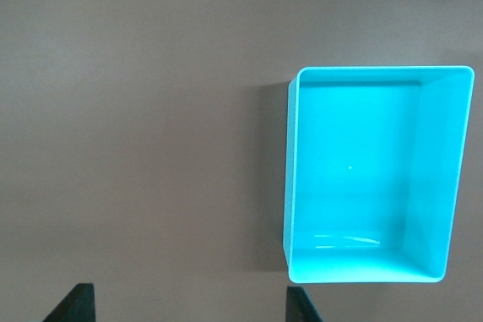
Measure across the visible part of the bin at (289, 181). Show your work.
True size ≈ 32.3 cm
Edge pixels: (374, 282), (381, 67)
Size in pixels = √((381 − 374)² + (282 − 67)²) = 215 px
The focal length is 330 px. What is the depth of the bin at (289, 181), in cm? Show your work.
Distance from the camera = focal length × true size / size in pixels = 330 × 32.3 / 215 = 49.6 cm
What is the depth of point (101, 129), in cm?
56.0
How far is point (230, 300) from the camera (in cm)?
62.5
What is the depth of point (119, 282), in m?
0.620
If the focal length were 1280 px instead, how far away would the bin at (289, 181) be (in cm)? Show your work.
Distance from the camera = focal length × true size / size in pixels = 1280 × 32.3 / 215 = 192.3 cm
